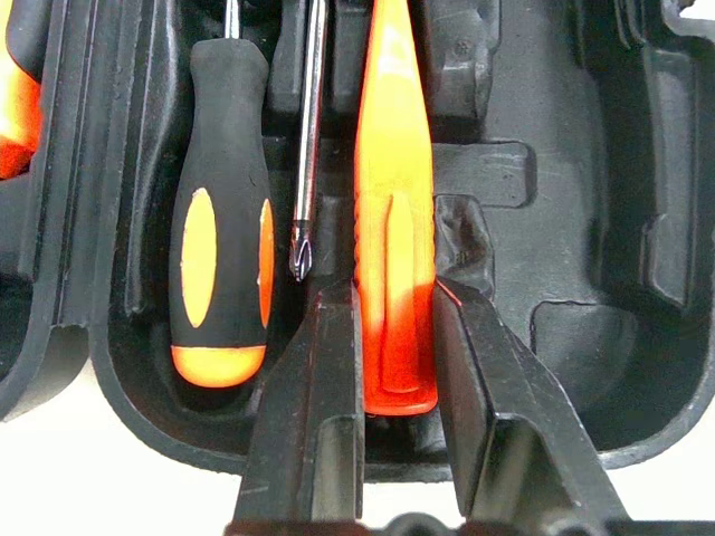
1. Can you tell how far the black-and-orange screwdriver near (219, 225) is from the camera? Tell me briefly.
I'd say 9.6cm.
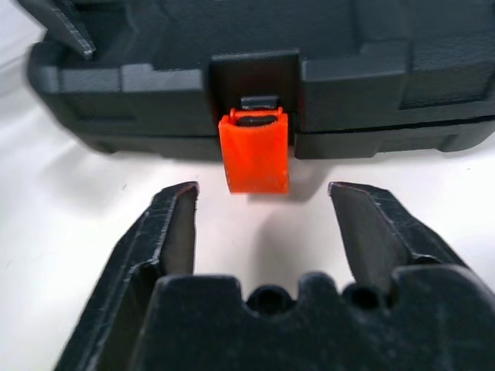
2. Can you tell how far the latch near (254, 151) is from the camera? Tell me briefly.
I'd say 12.2cm.
